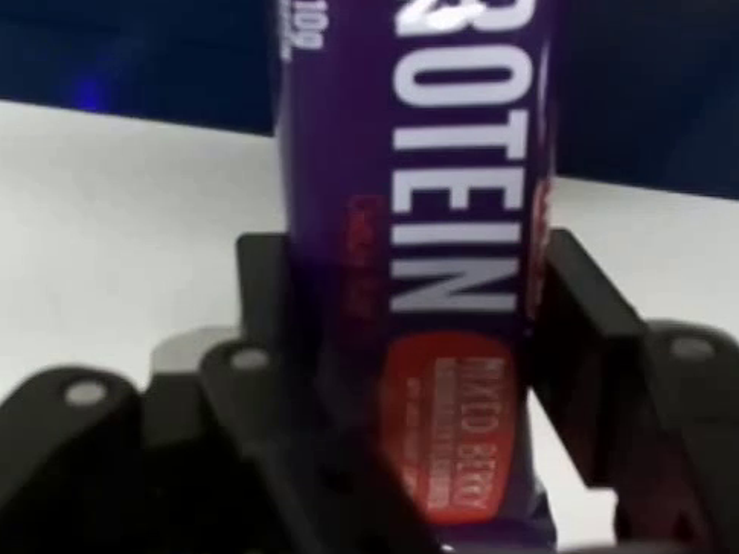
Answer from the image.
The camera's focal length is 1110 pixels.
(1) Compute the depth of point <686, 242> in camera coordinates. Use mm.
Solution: 253 millimeters or so.
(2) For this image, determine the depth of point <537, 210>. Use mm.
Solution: About 142 millimeters from the camera.
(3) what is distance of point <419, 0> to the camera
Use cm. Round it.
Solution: Depth: 13 centimeters.
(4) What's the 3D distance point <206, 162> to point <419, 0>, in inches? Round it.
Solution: Roughly 4 inches.
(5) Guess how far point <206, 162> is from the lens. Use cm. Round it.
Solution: 21 centimeters or so.
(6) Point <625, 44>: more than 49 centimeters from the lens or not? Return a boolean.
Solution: False
